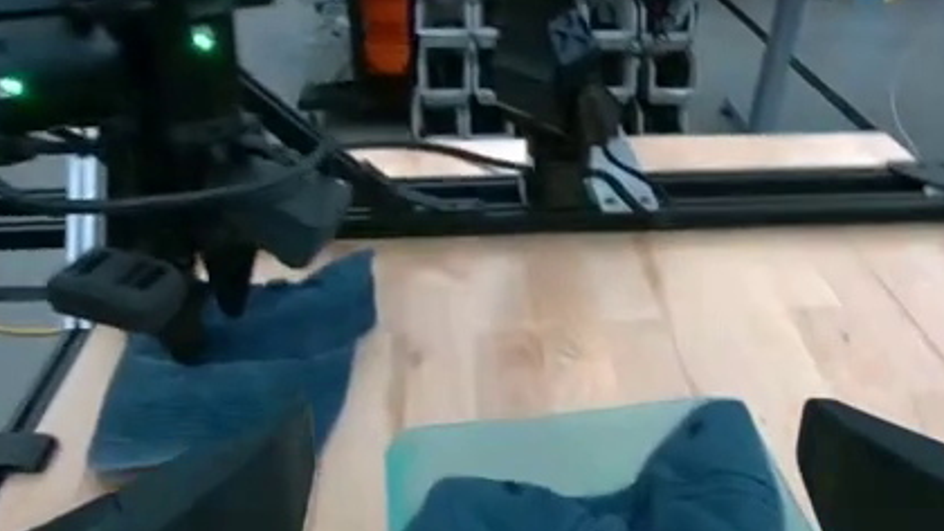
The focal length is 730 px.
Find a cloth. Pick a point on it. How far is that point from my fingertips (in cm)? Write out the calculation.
Where the fingertips would meet: pixel (552, 430), depth ≈ 10.9 cm
Cloth: pixel (180, 406), depth ≈ 41.5 cm
Forward = object depth - fingertip depth = 41.5 - 10.9 = 30.6 cm
Right of the fingertips ≈ -18.3 cm
Down from the fingertips ≈ 3.9 cm
Total distance = sqrt(forward^2 + right^2 + down^2) = sqrt(30.6^2 + (-18.3)^2 + 3.9^2) = 35.9 cm
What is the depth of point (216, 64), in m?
0.340
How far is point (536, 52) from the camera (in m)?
0.533
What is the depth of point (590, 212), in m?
0.624
